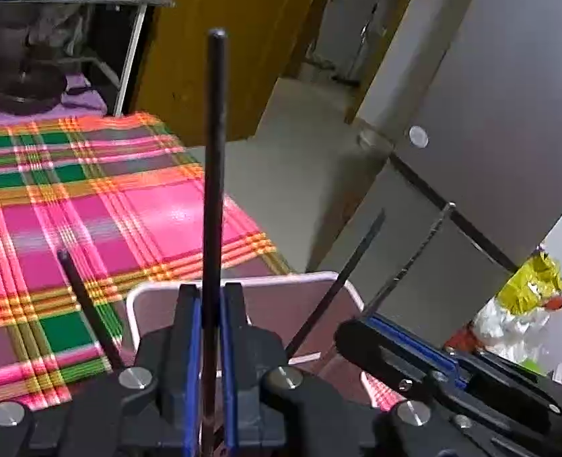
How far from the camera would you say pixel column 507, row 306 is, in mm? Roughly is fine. 1144
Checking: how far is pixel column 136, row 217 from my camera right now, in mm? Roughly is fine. 434
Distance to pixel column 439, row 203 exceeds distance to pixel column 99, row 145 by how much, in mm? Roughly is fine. 554
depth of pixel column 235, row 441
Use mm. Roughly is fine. 72
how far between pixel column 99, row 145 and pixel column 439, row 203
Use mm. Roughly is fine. 871
